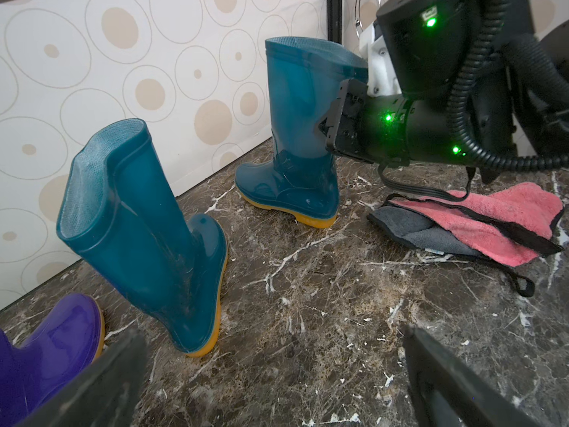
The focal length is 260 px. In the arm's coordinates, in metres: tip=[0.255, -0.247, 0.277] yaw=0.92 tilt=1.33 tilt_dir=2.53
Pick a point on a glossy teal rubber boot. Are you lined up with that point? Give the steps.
Glossy teal rubber boot: pixel (161, 257)
Going straight down, the gripper lands: below the picture
Gap right in the picture ≈ -0.127 m
Gap up in the picture ≈ 0.116 m
Picture right, in the arm's axes = (cos(yaw), sin(yaw)) = (cos(0.92), sin(0.92)) = (0.606, 0.796)
Picture up, in the arm's axes = (-sin(yaw), cos(yaw)) = (-0.796, 0.606)
Move = gap right × picture right + gap up × picture up = -0.127 × (0.606, 0.796) + 0.116 × (-0.796, 0.606) = (-0.169, -0.031) m
Target = tip + move = (0.255, -0.247) + (-0.169, -0.031) = (0.086, -0.278) m
Length of the move = √((-0.169)² + (-0.031)²) = 0.172 m
Lined up (within 0.02 m)? 0.172 ≥ 0.02, so no
